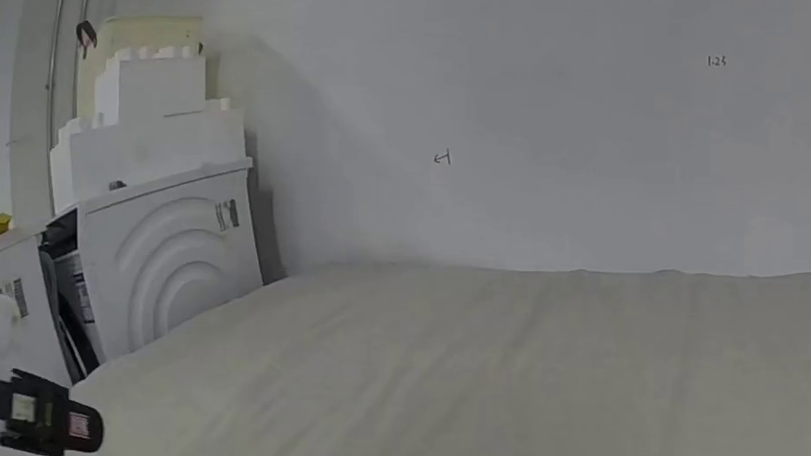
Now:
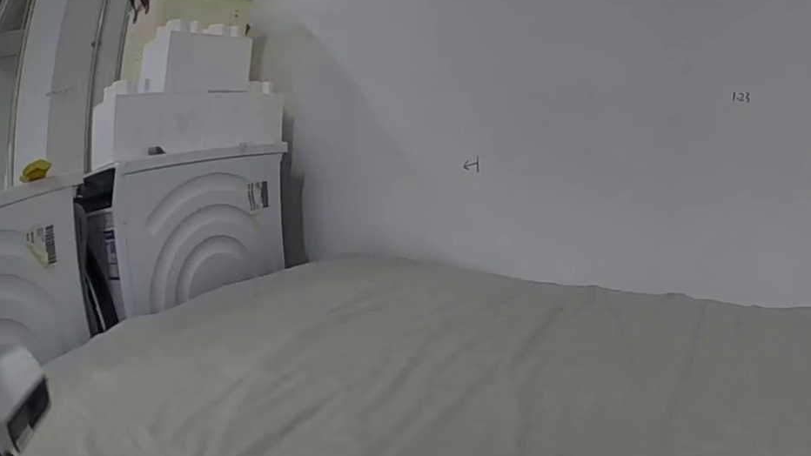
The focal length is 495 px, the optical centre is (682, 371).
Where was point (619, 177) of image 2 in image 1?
[597, 156]
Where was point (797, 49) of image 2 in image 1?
[771, 7]
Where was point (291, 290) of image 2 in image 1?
[267, 310]
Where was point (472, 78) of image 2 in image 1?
[435, 69]
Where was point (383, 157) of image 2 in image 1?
[352, 161]
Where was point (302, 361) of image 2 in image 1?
[283, 385]
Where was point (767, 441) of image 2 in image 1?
[781, 425]
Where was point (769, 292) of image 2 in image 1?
[763, 261]
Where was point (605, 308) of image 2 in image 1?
[594, 293]
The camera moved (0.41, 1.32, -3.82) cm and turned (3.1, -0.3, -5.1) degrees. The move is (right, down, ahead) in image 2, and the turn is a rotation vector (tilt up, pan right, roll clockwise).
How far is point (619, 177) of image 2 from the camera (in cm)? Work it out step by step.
Match in image 1: (597, 156)
Lens distortion: too large to triangulate
Depth by eye ≈ 109.5 cm
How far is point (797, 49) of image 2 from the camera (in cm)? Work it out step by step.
Match in image 1: (771, 7)
Lens distortion: too large to triangulate
Depth by eye ≈ 94.6 cm
